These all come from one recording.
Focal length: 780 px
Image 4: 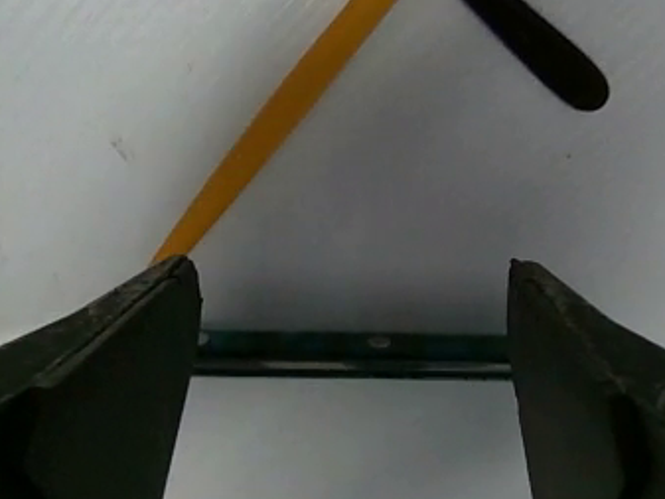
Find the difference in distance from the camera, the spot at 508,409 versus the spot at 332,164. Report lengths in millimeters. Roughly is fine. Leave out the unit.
34
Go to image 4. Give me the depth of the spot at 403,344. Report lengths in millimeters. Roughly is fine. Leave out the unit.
203
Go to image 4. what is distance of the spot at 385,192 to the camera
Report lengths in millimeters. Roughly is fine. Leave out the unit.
190
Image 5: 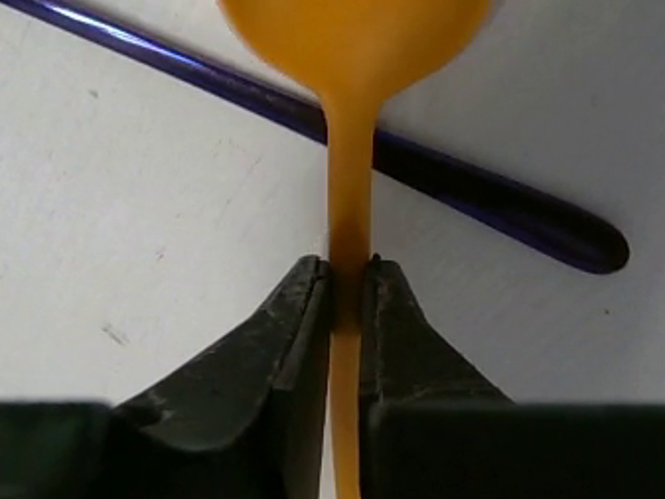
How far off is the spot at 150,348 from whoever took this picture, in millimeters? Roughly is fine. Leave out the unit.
179
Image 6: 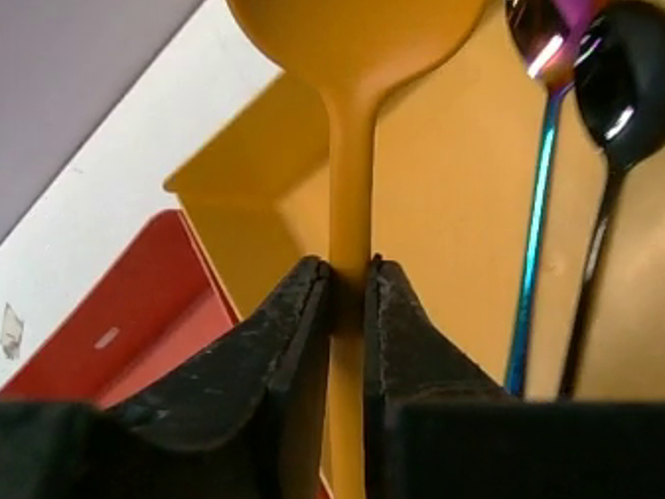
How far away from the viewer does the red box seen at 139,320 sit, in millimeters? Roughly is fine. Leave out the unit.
371
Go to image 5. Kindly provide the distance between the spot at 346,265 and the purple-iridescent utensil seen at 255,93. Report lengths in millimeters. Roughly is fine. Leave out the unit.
36
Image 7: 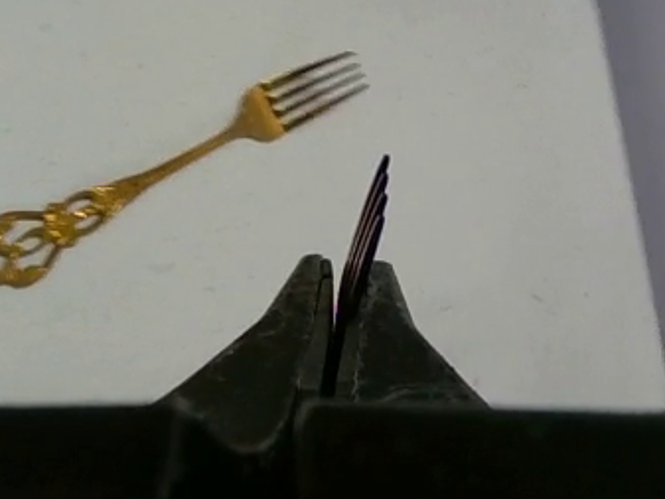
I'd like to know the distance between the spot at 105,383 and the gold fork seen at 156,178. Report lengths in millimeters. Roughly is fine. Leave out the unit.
82
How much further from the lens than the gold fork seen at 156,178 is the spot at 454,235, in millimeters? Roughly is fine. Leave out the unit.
166
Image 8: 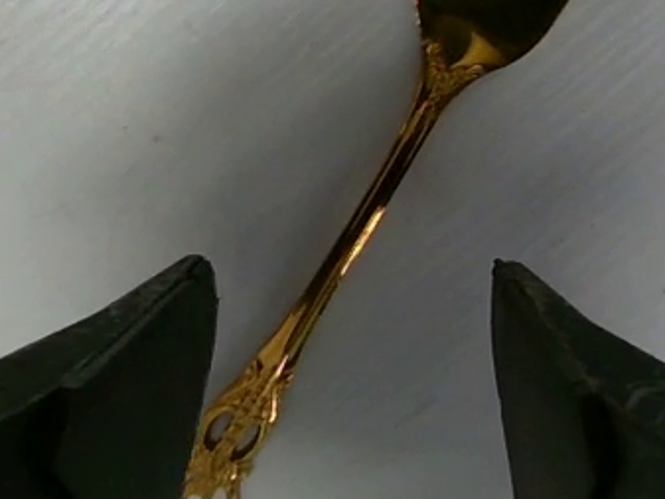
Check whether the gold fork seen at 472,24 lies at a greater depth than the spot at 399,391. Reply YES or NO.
NO
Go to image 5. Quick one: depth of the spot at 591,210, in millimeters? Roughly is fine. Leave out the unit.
145
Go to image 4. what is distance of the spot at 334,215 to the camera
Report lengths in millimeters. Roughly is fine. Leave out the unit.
192
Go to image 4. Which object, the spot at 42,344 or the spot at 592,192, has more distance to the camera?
spot at 592,192
